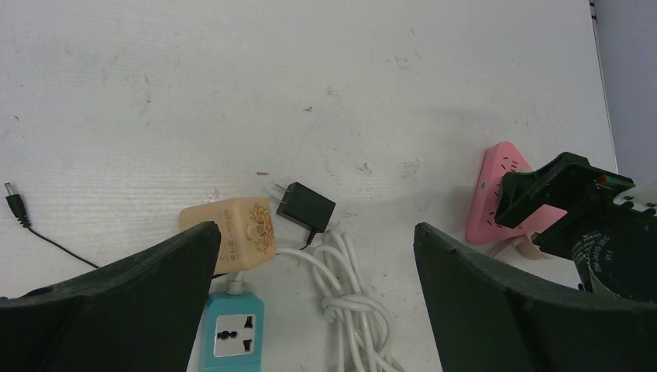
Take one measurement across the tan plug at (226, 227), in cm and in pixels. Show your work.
Actual size ≈ 5.4 cm
Endpoints: (222, 201), (234, 271)
Apparent size = √((234 − 222)² + (271 − 201)²) = 71 px
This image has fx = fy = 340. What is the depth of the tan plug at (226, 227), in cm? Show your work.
Distance = focal length × actual size / apparent size = 340 × 5.4 / 71 = 25.9 cm
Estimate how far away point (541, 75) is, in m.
0.582
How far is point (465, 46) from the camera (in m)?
0.505
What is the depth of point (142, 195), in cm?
29.7
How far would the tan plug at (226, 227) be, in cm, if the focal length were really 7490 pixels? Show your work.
Distance = focal length × actual size / apparent size = 7490 × 5.4 / 71 = 569.7 cm
